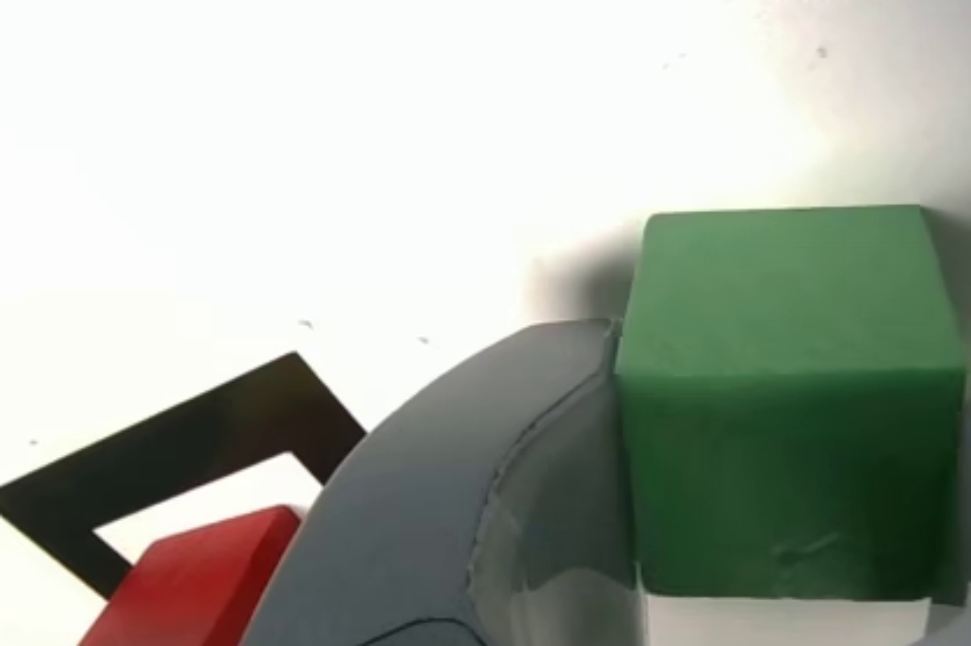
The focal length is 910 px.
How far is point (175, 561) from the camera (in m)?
0.190
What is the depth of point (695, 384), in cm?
10.0
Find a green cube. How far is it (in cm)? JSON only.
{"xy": [790, 398], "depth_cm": 10.0}
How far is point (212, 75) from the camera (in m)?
0.132
